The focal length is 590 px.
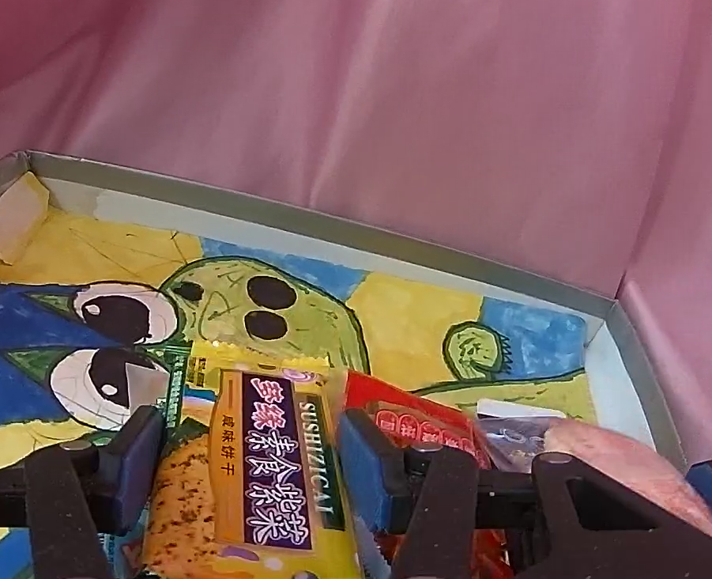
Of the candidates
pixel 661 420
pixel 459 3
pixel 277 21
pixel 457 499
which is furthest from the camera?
pixel 277 21

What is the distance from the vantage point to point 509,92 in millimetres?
259

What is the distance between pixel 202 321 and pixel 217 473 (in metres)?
0.149

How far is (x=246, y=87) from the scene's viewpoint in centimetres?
30.3

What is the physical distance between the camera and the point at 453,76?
258 mm

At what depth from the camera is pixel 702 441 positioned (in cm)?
25.7

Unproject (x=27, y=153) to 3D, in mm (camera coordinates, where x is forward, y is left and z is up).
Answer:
(280, 177, 75)

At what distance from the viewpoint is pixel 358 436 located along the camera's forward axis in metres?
0.125

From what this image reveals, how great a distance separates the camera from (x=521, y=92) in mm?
258

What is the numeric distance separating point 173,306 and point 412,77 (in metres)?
0.155

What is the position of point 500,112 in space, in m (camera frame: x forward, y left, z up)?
(0.266, -0.070, 0.082)

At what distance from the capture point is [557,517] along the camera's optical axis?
81 mm

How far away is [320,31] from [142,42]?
10.1 centimetres

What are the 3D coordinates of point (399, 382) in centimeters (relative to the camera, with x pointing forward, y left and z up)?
(27.1, -2.1, -4.3)

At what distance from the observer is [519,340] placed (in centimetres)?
31.2

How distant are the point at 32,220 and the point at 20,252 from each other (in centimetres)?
2.2

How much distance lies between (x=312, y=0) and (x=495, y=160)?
0.416 feet

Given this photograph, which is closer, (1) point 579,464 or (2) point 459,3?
(1) point 579,464

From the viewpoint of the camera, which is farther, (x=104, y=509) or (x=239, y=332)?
(x=239, y=332)

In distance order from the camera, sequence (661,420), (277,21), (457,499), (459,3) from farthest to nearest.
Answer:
(277,21) > (661,420) > (459,3) > (457,499)

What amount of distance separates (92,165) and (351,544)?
248 millimetres

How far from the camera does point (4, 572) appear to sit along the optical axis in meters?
0.144
